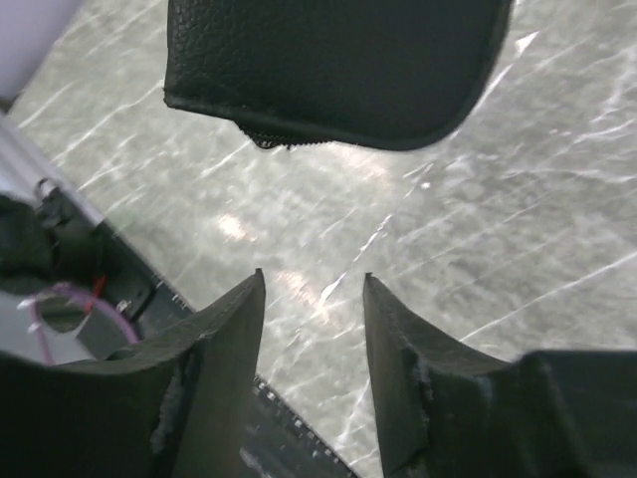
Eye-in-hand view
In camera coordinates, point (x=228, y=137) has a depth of 17.3 inches.
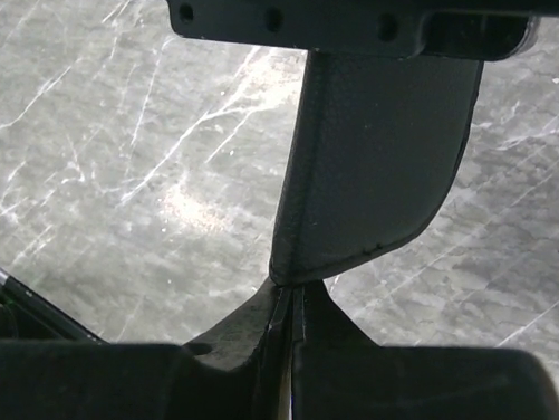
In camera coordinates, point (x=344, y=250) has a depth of 4.9 inches.
